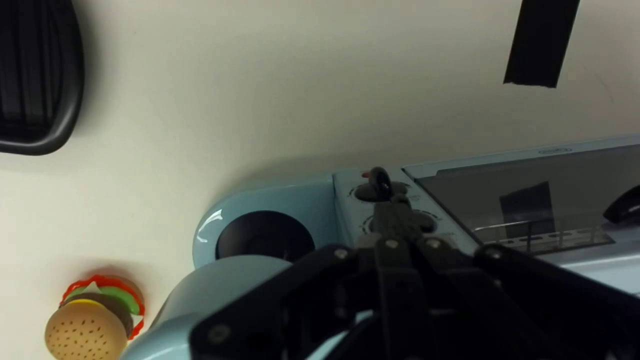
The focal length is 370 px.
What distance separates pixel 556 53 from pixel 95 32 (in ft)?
1.277

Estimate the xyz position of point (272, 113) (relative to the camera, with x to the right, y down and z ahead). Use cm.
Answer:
(-4.3, -5.9, 32.5)

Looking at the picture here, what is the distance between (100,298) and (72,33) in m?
0.227

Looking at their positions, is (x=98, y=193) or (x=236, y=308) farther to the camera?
(x=98, y=193)

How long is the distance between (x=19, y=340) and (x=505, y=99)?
543 mm

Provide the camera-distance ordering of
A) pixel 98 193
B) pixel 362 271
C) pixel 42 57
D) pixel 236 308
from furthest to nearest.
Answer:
pixel 98 193, pixel 42 57, pixel 362 271, pixel 236 308

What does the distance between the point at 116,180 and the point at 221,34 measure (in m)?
0.163

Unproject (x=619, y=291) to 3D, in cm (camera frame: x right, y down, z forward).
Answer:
(8.3, 3.1, 10.2)

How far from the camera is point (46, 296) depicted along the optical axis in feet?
1.213

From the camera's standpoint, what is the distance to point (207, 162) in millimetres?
335

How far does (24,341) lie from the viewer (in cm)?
38.5

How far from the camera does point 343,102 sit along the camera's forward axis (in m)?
0.326

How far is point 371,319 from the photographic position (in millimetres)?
95

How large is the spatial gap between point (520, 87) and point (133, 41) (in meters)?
0.335

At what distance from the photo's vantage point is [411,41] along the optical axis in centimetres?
31.3

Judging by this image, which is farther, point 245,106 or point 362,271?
point 245,106

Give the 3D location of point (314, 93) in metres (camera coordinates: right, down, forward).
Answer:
(-0.006, -0.077, 0.322)

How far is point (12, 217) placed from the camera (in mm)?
341

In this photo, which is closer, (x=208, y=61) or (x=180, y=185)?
(x=208, y=61)

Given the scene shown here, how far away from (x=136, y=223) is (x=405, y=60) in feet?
0.954

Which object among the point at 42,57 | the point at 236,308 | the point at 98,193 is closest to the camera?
the point at 236,308

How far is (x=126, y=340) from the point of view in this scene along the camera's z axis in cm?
34.6

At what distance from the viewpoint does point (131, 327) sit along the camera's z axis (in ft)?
1.158
